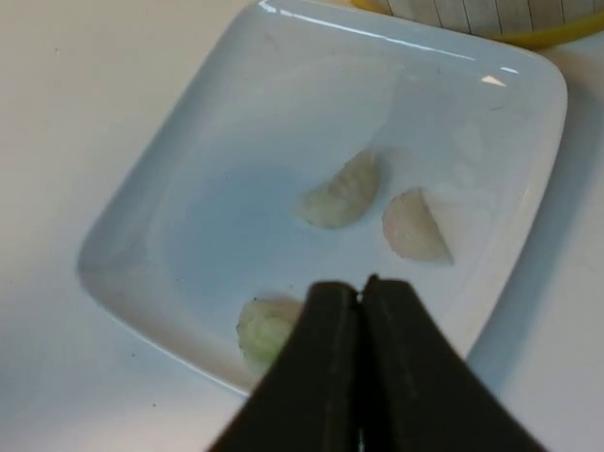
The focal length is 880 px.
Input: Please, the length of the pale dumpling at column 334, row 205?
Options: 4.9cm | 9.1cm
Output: 4.9cm
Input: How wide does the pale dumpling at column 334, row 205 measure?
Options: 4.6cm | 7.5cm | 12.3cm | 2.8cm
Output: 2.8cm
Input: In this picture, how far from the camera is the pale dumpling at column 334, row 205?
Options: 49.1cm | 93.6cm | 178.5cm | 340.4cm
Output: 49.1cm
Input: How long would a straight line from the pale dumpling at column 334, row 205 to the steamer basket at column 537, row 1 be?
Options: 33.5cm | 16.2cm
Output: 16.2cm
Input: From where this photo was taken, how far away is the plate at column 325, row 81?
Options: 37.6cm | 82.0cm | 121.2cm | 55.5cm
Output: 55.5cm
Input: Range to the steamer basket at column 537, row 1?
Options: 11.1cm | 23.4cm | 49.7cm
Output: 49.7cm
